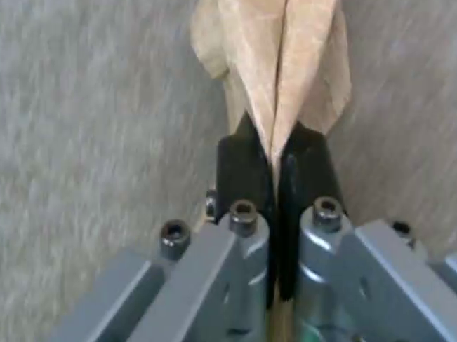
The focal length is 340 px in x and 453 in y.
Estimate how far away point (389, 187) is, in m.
0.131
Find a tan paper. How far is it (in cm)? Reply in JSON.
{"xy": [269, 22], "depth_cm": 11.8}
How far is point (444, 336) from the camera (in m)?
0.058
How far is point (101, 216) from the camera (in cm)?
14.5
